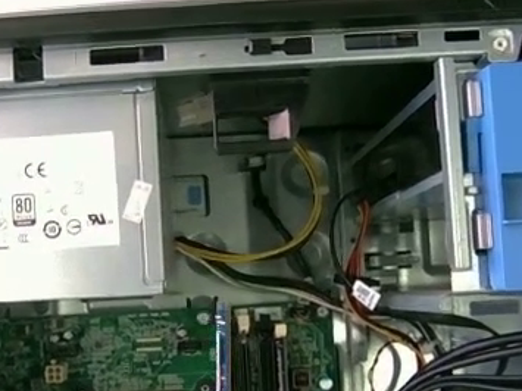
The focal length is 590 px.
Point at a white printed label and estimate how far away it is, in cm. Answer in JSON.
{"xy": [41, 193], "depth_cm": 21.8}
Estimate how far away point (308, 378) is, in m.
0.35
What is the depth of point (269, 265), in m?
0.36
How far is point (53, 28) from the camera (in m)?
0.20
